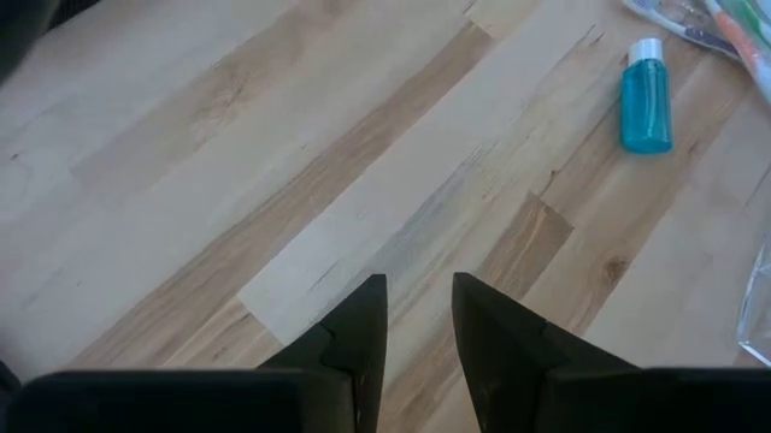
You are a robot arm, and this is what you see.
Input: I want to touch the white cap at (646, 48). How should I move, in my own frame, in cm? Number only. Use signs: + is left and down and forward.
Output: (-18.7, -7.8, 22.8)
